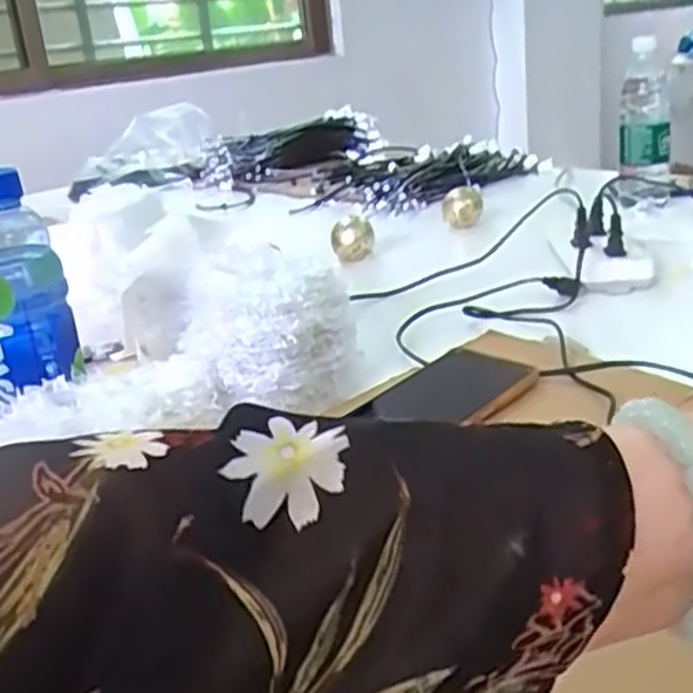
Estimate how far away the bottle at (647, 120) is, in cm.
106.9
